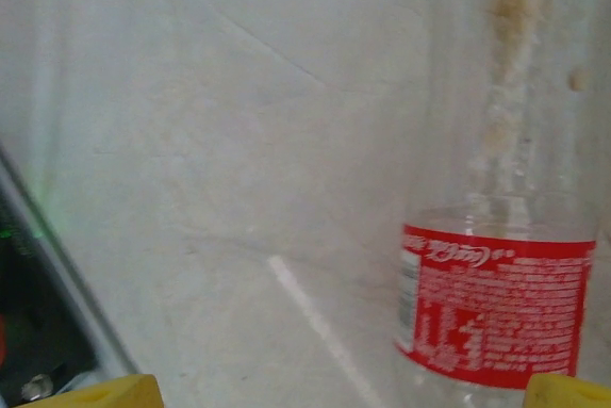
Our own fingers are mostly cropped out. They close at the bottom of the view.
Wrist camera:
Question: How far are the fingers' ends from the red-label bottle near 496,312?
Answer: Distance is 5.6 cm.

